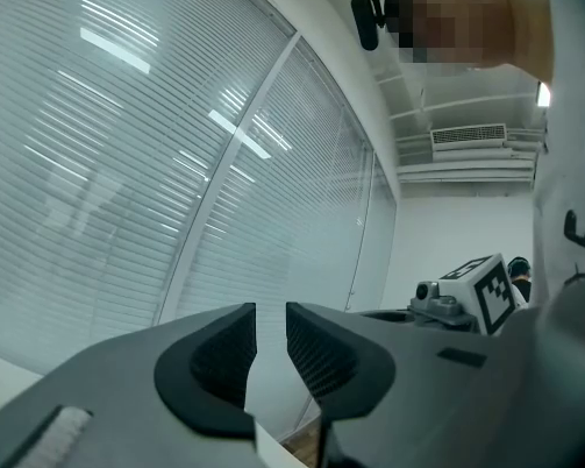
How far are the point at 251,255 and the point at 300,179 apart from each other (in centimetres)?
39.8

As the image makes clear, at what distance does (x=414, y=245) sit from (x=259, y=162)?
2.350m

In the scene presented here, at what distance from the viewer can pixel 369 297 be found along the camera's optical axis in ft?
5.301

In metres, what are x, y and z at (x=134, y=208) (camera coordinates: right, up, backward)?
(-0.366, 0.053, -0.309)

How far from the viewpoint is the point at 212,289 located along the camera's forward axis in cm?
48.9

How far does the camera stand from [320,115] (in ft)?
2.872

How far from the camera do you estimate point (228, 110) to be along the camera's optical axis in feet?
1.482

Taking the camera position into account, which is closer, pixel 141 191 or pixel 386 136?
pixel 141 191

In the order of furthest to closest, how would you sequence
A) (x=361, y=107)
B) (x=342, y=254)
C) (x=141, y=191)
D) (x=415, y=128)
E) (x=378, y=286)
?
(x=415, y=128), (x=378, y=286), (x=361, y=107), (x=342, y=254), (x=141, y=191)

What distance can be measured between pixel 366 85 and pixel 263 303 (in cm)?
222.2

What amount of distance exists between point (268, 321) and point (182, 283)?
0.414 m

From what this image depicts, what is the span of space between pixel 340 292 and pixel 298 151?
0.878 m

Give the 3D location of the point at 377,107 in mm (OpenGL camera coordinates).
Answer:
(1044, 1442, -1699)

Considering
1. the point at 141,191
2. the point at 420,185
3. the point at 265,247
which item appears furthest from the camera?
the point at 420,185

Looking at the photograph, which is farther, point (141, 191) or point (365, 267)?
point (365, 267)

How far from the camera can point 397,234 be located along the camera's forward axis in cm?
227.7

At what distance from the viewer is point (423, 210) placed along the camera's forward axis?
226.8cm

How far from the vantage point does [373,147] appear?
1.510m

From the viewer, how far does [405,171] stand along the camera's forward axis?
88.35 inches

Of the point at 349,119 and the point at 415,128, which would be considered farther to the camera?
the point at 415,128

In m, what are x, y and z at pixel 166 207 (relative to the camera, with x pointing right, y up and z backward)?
(-0.313, 0.062, -0.368)

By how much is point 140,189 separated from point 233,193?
267 millimetres

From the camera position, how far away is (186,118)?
365 mm
